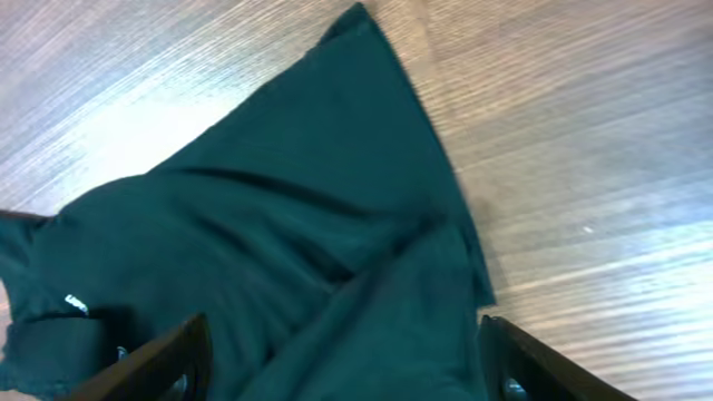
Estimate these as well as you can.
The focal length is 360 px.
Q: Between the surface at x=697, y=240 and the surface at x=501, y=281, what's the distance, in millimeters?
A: 117 mm.
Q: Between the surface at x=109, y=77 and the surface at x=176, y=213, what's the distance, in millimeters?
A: 135 mm.
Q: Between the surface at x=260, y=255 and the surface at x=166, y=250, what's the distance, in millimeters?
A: 101 mm.
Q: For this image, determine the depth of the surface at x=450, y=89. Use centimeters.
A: 24.3 cm.
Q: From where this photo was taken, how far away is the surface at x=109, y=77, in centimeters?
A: 32.0 cm.
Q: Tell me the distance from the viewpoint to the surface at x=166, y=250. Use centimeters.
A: 33.9 cm.
